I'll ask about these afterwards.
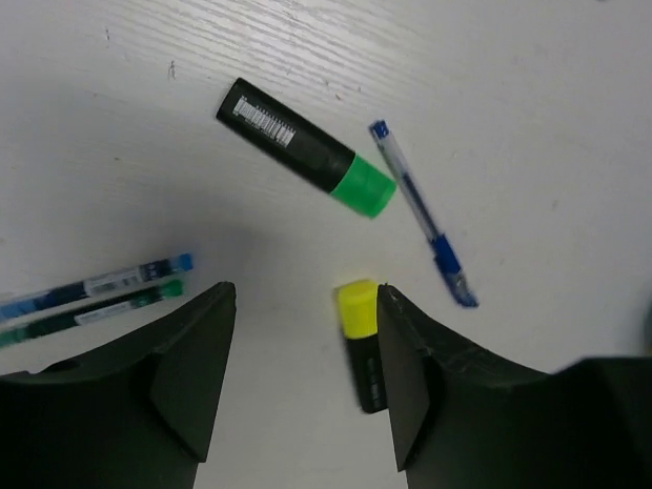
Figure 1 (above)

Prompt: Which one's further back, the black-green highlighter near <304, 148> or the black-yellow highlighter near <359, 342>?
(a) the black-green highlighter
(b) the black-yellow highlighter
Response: (b) the black-yellow highlighter

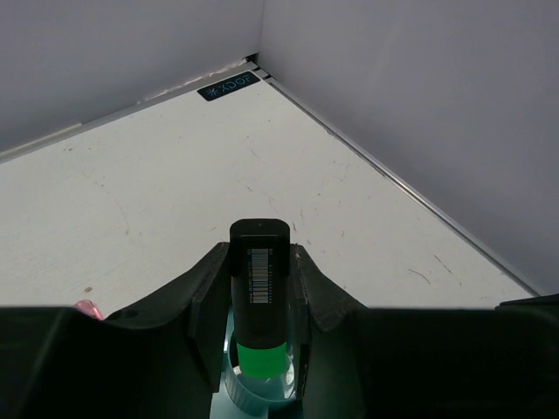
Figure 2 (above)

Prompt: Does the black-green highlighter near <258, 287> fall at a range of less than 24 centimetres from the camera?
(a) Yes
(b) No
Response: (a) Yes

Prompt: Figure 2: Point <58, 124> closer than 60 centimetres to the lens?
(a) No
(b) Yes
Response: (b) Yes

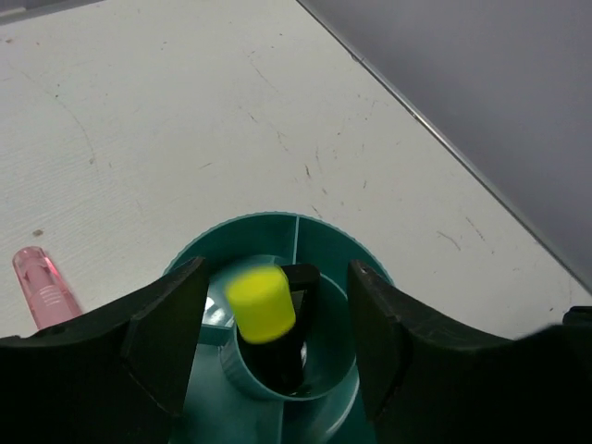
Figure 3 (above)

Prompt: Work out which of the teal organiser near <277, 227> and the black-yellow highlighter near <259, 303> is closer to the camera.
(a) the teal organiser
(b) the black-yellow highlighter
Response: (b) the black-yellow highlighter

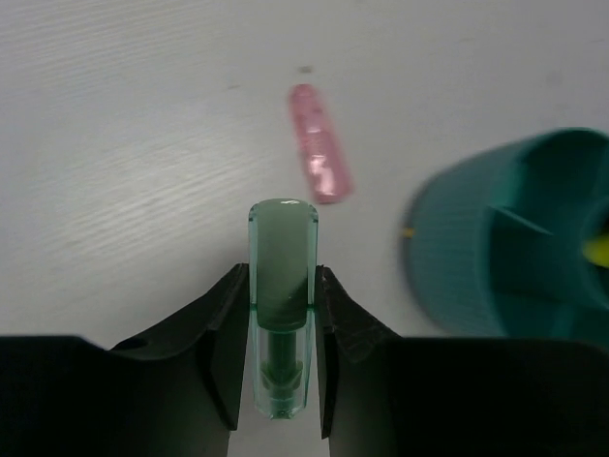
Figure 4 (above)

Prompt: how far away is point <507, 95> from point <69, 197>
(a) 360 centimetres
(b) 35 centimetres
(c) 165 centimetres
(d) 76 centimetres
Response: (b) 35 centimetres

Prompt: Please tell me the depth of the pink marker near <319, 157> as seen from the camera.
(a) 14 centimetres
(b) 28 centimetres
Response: (b) 28 centimetres

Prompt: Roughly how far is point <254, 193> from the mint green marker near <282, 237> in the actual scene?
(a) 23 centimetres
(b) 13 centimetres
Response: (b) 13 centimetres

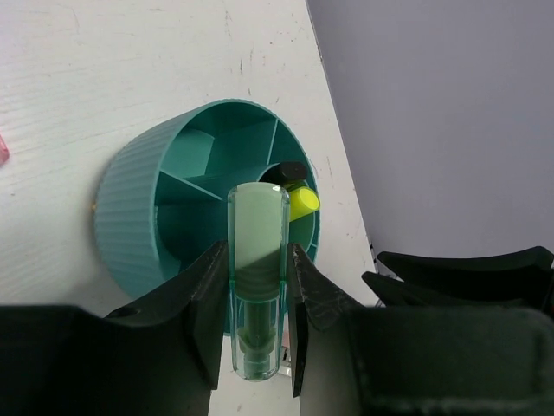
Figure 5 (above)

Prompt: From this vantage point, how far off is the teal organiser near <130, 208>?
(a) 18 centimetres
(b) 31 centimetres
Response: (a) 18 centimetres

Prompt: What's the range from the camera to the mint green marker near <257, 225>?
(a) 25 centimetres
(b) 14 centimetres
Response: (b) 14 centimetres

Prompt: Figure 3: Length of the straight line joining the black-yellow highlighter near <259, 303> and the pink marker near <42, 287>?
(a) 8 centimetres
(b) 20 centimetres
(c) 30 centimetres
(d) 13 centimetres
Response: (b) 20 centimetres

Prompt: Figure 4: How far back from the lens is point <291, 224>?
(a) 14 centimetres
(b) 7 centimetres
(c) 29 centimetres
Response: (a) 14 centimetres

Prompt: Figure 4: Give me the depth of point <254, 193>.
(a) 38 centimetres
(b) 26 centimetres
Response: (b) 26 centimetres

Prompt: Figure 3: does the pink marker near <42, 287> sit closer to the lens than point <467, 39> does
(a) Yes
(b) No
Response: (a) Yes

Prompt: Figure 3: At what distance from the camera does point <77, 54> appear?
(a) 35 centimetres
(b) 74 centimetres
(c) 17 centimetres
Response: (a) 35 centimetres

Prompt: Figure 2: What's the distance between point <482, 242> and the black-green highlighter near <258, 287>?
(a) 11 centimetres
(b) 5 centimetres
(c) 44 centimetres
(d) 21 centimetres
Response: (c) 44 centimetres

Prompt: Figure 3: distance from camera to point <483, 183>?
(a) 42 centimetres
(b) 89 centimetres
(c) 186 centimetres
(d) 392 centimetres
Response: (a) 42 centimetres

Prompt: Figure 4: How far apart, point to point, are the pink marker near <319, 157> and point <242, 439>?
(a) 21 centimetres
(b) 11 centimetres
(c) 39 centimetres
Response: (a) 21 centimetres

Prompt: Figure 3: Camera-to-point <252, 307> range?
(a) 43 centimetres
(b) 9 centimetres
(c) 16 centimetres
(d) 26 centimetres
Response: (c) 16 centimetres

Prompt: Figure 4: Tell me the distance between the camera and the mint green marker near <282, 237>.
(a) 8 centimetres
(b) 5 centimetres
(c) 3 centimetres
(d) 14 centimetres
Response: (d) 14 centimetres

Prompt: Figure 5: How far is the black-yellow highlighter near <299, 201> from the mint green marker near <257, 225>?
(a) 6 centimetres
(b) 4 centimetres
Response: (a) 6 centimetres

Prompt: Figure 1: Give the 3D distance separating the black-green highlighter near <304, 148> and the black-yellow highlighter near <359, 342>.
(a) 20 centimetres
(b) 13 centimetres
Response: (b) 13 centimetres

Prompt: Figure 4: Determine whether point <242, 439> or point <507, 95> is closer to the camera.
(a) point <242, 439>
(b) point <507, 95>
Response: (a) point <242, 439>

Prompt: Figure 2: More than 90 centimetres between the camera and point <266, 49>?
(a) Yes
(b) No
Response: (b) No

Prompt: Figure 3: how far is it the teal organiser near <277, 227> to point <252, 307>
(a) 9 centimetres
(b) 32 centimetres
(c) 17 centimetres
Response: (a) 9 centimetres

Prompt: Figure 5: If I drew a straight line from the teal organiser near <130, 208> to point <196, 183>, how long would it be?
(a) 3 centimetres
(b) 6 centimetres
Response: (b) 6 centimetres

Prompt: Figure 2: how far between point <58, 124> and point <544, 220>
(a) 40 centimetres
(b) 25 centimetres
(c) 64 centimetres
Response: (c) 64 centimetres

